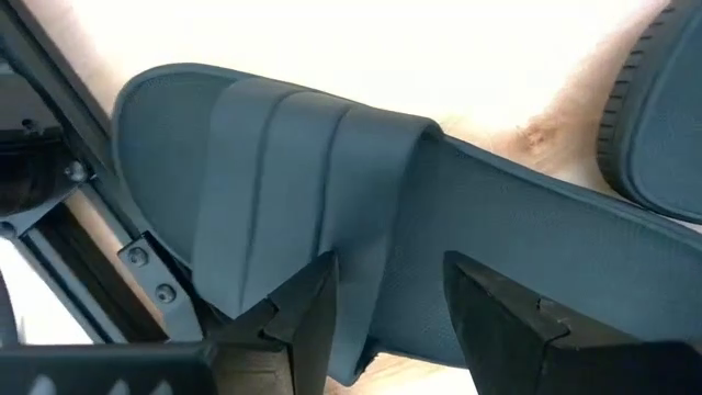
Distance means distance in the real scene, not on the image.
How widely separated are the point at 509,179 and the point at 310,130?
0.068m

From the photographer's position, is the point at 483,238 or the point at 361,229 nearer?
the point at 361,229

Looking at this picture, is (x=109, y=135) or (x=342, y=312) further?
(x=109, y=135)

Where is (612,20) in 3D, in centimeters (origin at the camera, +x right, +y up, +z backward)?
(9.2, 6.5, -12.5)

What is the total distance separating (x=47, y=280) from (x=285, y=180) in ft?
0.503

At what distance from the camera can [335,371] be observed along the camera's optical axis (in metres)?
0.118

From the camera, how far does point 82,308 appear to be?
0.578ft

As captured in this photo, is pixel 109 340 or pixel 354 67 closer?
pixel 354 67

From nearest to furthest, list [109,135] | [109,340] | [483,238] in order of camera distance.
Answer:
[483,238]
[109,135]
[109,340]

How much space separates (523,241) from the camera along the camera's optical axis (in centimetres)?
12.3

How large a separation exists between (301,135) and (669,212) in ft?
0.401

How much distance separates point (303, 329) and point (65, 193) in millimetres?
159

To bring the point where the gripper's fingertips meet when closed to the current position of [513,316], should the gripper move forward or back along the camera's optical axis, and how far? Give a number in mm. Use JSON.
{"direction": "back", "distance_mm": 44}

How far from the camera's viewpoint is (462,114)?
141 millimetres

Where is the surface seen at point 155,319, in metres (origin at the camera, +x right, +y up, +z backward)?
(-0.108, -0.064, -0.191)

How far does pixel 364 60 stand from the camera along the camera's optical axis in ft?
0.468

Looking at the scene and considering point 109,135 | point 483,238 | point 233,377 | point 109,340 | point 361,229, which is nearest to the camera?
point 233,377

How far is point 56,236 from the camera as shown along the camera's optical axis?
172mm

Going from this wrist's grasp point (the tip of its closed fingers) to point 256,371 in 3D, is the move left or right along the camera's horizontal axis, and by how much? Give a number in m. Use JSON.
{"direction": "left", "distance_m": 0.023}

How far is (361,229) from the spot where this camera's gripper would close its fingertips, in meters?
0.015

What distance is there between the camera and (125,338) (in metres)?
0.177

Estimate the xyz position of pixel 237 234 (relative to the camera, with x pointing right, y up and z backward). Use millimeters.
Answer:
(-38, -11, -117)

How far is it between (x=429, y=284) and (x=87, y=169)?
0.509 ft

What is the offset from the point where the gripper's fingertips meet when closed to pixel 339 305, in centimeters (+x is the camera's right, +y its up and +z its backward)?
(-1.5, -1.3, -0.1)

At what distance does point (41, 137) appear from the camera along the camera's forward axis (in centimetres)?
13.4

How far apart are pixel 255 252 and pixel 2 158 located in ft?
0.322

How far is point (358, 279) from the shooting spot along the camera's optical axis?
107 millimetres
